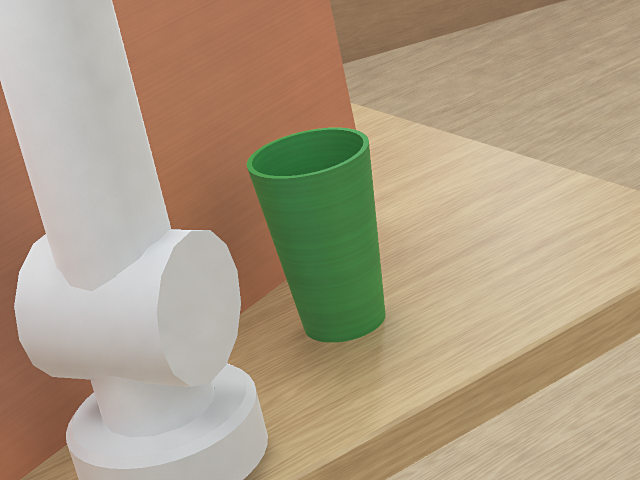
Q: Is the cup near [324, 228] less than 1 metre out from the lens?
[A] Yes
[B] No
A: A
Q: Find the depth of point [289, 61].
[A] 3.972 metres
[B] 0.863 metres
[C] 1.852 metres
A: B
Q: Please tell me the depth of point [242, 200] as seen from the camera.
[A] 0.845 metres
[B] 0.501 metres
[C] 1.424 metres
A: A
